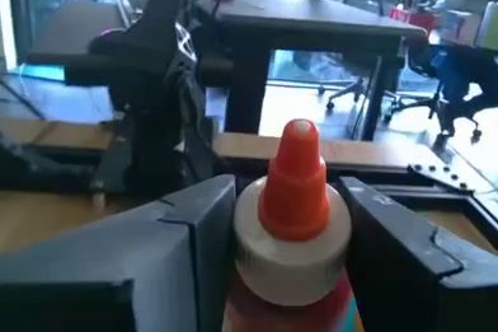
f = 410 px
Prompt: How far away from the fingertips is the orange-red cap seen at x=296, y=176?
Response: About 2.7 cm straight-line.

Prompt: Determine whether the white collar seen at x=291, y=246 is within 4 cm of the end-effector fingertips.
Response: Yes.

